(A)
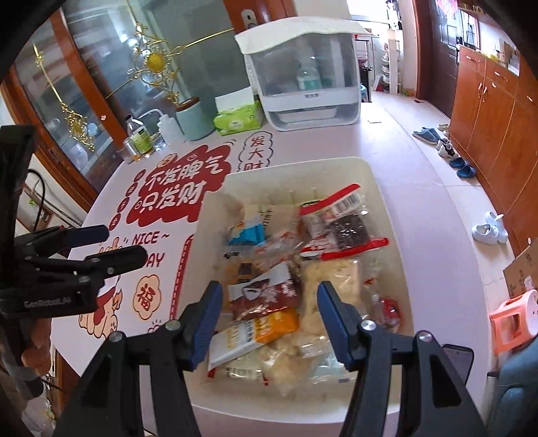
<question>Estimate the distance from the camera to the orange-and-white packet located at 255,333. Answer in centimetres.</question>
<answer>19.5 cm</answer>
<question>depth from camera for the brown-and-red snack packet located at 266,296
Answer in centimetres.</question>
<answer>21.2 cm</answer>
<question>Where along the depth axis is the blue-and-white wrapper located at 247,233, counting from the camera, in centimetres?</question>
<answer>29.6 cm</answer>
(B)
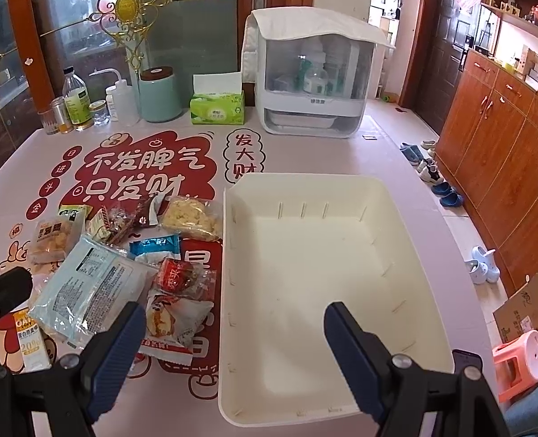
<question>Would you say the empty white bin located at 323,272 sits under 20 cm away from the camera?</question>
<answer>no</answer>
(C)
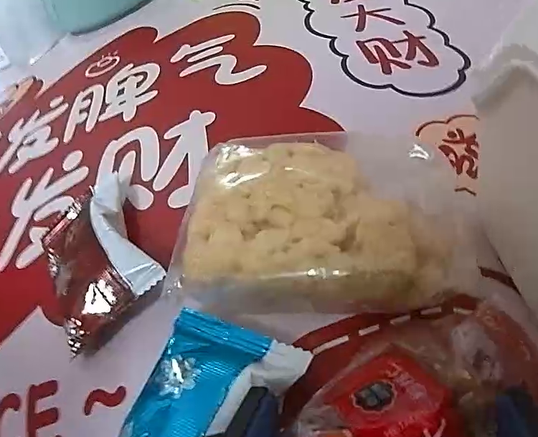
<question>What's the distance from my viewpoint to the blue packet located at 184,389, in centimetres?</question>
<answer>12.1 cm</answer>
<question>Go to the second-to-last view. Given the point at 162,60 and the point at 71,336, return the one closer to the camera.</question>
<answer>the point at 71,336</answer>
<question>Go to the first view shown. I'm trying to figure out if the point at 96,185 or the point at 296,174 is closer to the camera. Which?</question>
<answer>the point at 296,174</answer>
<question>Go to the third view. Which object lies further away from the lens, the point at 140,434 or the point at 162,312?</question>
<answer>the point at 162,312</answer>
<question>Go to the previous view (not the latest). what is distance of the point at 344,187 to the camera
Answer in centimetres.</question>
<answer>41.1 cm</answer>
